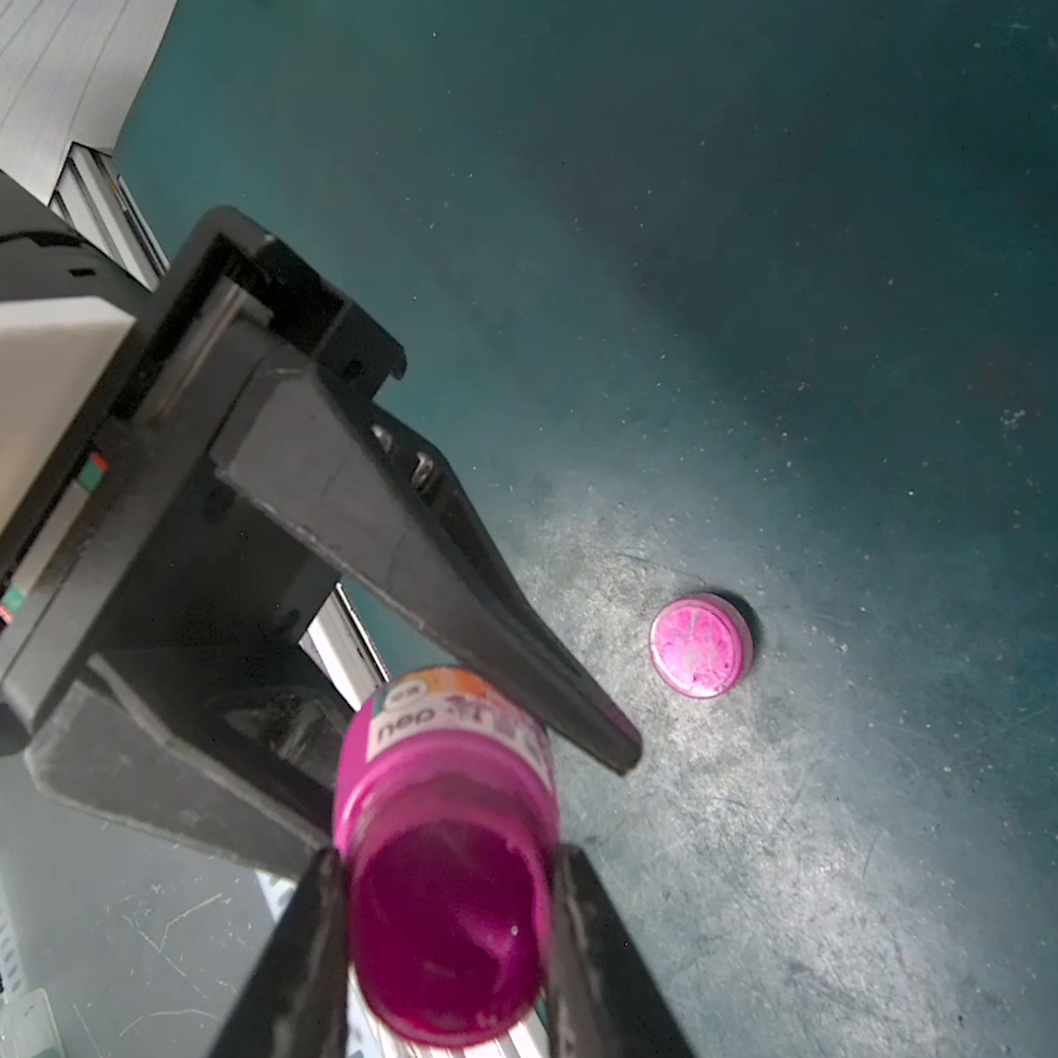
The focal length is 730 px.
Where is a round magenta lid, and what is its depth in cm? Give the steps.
Pixel: (702, 644)
Edges: (654, 664), (757, 626)
Size in pixels = √((757 − 654)² + (664 − 626)²) = 110 px
True size ≈ 3.8 cm
Distance from the camera = focal length × true size / size in pixels = 730 × 3.8 / 110 = 25.2 cm
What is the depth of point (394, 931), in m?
0.088
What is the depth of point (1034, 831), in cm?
20.6
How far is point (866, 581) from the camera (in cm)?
23.3
